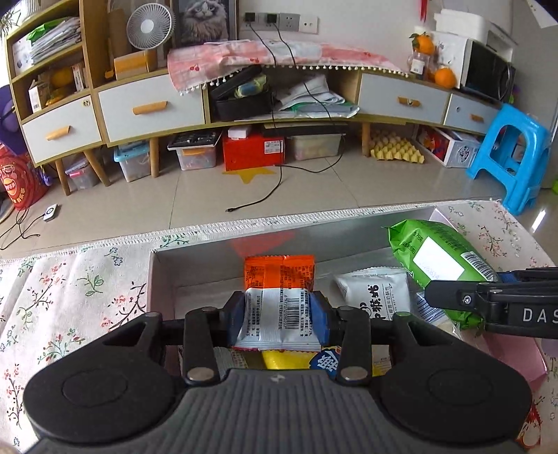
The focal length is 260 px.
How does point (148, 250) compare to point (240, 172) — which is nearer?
point (148, 250)

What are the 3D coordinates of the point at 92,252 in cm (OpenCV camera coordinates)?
(-18.2, 1.5, 21.1)

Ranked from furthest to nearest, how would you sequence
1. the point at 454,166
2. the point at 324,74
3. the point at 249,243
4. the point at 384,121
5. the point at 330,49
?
the point at 454,166 > the point at 384,121 > the point at 324,74 > the point at 330,49 > the point at 249,243

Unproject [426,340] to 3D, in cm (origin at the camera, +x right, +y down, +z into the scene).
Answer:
(5.3, 3.6, 7.6)

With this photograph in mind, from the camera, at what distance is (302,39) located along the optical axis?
33.69 inches

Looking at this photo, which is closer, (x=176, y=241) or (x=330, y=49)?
(x=176, y=241)

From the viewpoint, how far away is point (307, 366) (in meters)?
0.128

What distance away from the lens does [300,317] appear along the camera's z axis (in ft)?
0.456

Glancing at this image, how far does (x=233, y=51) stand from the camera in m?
0.669

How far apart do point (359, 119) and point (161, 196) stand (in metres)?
0.774

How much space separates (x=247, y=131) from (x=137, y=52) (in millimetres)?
491

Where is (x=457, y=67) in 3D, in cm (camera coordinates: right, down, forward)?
(78.5, -73.6, 73.6)

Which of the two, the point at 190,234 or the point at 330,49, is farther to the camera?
the point at 330,49

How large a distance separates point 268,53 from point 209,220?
0.570 meters

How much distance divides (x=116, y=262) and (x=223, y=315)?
6.32 inches

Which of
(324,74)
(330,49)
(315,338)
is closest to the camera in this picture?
(315,338)

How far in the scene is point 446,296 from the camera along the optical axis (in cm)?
13.2

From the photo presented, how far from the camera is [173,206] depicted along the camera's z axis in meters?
0.795

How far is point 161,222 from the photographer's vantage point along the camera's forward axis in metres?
0.742

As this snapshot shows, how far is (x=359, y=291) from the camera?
0.177 m

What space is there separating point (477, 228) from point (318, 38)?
1029 mm

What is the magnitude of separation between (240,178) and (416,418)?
914mm

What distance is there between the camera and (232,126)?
0.863 metres
